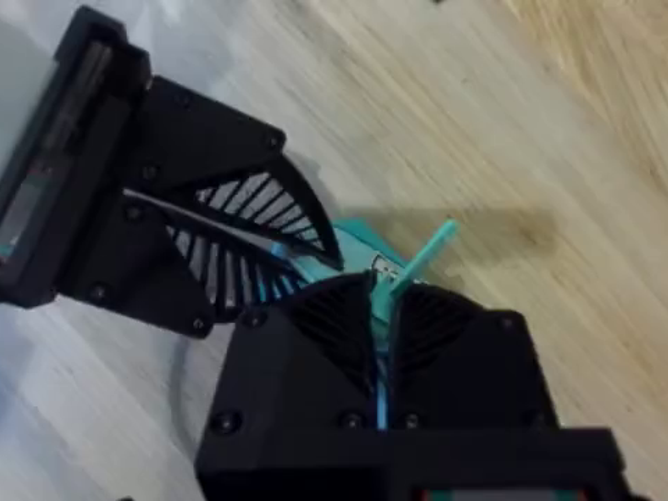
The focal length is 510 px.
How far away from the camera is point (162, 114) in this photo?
188 millimetres

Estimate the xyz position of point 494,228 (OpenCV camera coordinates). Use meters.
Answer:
(0.097, -0.013, 0.299)

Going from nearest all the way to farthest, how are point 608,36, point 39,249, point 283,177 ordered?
point 39,249 < point 283,177 < point 608,36

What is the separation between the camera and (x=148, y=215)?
0.184m

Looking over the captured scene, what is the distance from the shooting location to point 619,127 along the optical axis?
296 mm

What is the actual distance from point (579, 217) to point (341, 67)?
6.68 inches

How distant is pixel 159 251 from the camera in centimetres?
18.6

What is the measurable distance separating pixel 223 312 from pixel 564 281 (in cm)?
20.5

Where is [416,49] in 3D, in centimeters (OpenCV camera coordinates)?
(5.0, -12.1, 30.1)

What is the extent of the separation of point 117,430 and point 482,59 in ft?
1.004

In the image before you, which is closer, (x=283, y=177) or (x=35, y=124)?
(x=35, y=124)

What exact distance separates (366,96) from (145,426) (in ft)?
0.761

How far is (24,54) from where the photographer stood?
0.518ft

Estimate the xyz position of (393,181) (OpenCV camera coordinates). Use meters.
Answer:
(0.036, -0.041, 0.301)

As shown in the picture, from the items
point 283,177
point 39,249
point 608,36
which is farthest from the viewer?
point 608,36

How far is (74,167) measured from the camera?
0.164 meters

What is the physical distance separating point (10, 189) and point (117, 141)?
0.110 feet

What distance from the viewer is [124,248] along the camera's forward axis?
18.2 centimetres

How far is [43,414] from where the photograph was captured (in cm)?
30.7

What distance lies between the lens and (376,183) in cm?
30.1

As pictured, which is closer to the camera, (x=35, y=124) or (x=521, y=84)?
(x=35, y=124)

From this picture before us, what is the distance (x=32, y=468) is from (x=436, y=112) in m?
0.311

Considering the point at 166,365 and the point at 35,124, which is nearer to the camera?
the point at 35,124
